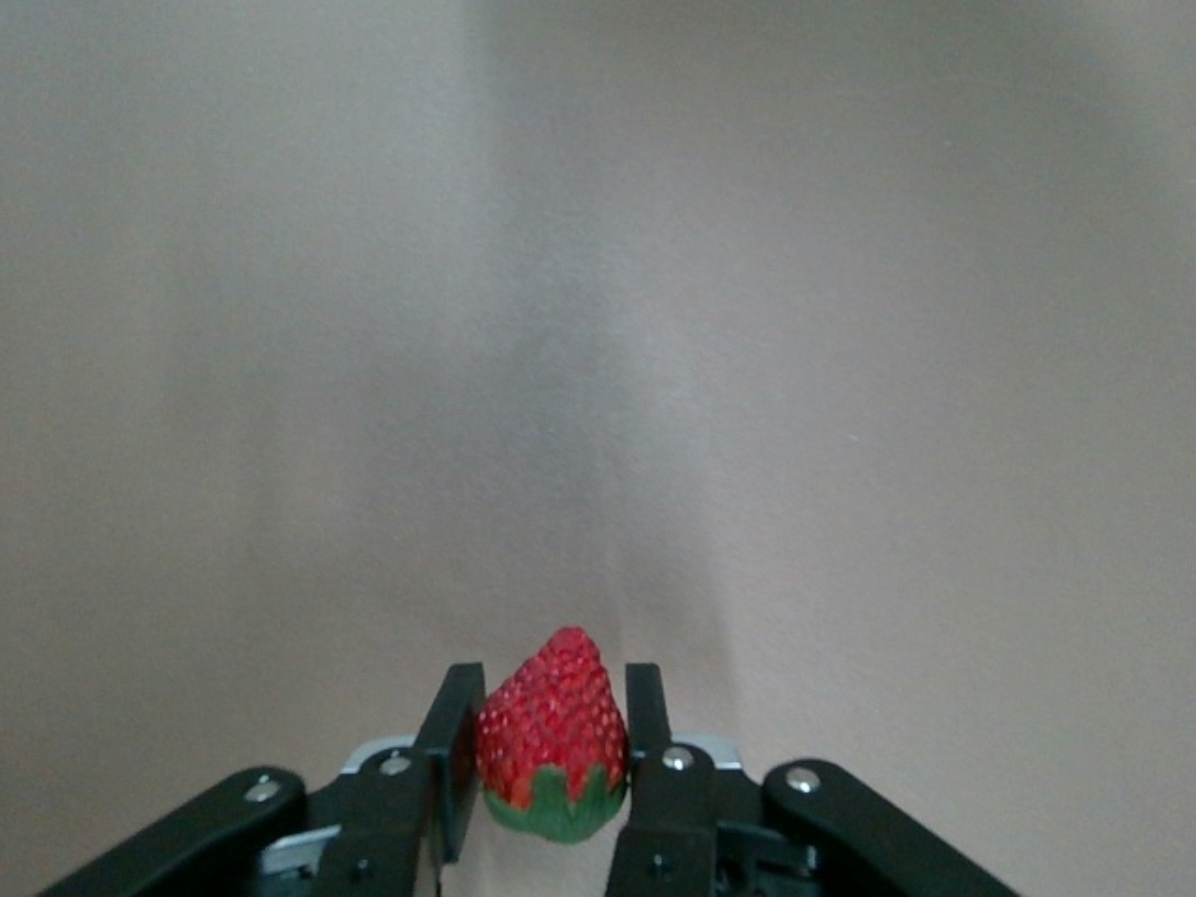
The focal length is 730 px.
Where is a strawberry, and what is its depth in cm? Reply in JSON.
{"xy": [550, 724], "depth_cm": 13.5}
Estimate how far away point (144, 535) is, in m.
0.190
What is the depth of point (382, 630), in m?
0.186
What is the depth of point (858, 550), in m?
0.196
